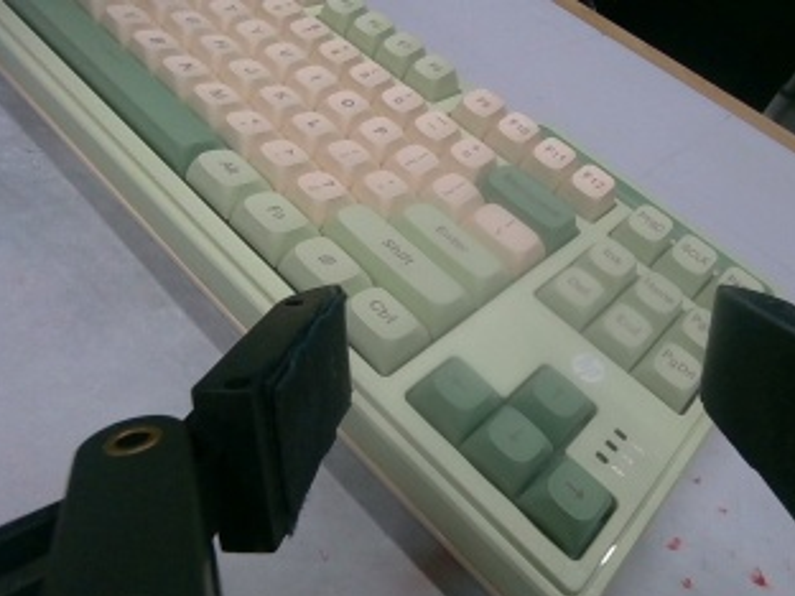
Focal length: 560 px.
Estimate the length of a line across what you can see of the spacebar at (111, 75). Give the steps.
Real size: about 1.7 cm
Opposite edges: (96, 92), (130, 57)
Size in the image = sqrt((130 - 96)^2 + (92 - 57)^2) = 49 px
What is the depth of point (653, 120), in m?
0.356
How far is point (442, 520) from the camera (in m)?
0.133
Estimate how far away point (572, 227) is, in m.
0.196
